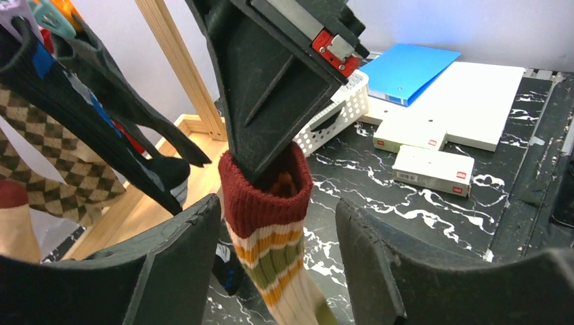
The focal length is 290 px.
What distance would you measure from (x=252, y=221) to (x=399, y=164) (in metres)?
0.394

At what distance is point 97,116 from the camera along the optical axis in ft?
0.765

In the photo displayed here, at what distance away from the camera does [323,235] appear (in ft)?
1.565

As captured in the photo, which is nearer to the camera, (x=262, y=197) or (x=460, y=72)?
(x=262, y=197)

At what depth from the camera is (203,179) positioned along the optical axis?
634 mm

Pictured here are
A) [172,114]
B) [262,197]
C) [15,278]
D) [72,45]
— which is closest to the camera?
[15,278]

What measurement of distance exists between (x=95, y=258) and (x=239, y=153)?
9.9 cm

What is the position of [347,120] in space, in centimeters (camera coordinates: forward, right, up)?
(58.2, 13.1, 8.9)

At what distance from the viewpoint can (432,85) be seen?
60.8 cm

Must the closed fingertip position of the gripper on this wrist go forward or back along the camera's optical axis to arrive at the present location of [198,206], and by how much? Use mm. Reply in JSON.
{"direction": "back", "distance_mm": 28}

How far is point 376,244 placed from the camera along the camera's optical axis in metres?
0.084

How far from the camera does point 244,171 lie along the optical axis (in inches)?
6.43

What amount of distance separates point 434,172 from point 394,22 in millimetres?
460

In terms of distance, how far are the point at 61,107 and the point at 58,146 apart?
0.305 metres

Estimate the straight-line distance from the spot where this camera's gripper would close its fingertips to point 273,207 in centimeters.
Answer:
0.4

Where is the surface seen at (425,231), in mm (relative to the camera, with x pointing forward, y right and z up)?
(435, 215, -98)

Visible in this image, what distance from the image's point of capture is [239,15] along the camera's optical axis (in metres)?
0.133

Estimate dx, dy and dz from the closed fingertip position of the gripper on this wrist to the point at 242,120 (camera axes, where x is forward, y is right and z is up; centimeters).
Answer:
(0.4, -1.8, 4.1)

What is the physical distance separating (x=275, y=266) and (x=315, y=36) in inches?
4.96

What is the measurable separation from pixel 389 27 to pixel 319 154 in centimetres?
41.6

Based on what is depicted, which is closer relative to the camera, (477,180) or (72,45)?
(72,45)

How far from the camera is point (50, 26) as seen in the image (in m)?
0.255

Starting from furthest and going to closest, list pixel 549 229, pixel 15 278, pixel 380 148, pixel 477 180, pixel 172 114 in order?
pixel 172 114
pixel 380 148
pixel 477 180
pixel 549 229
pixel 15 278

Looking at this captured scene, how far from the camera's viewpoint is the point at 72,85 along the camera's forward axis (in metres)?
0.214

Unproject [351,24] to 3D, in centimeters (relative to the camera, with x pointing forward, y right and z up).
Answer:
(11.2, 2.7, 5.4)

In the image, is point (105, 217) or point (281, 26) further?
point (105, 217)

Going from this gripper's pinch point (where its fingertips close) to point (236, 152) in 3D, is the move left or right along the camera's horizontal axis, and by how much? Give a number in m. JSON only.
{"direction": "left", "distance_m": 0.022}
